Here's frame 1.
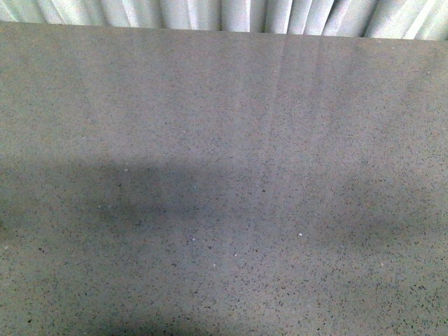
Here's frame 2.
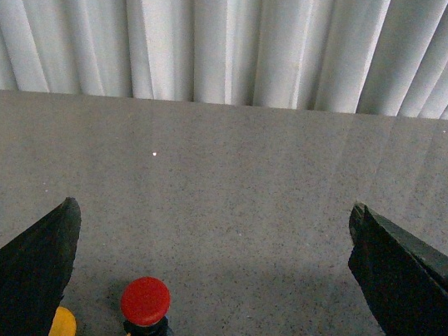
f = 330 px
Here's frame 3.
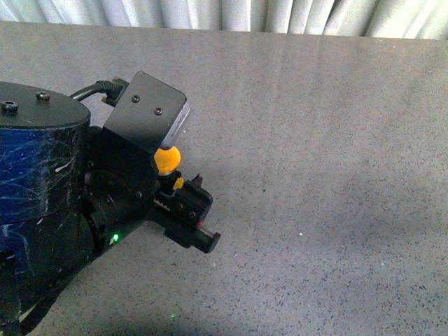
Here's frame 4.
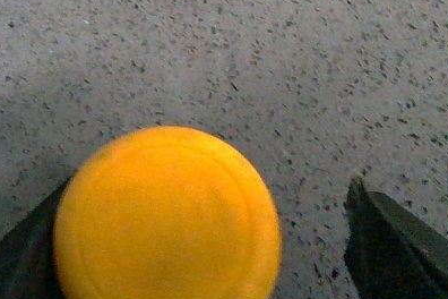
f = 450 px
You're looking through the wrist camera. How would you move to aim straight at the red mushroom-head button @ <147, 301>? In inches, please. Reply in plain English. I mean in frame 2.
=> Getting the TCP in line with the red mushroom-head button @ <147, 301> takes 1.4 in left and 6.4 in down.
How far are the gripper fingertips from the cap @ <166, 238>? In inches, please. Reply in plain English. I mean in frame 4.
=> The distance separating the cap @ <166, 238> from the fingertips is 1.2 in.
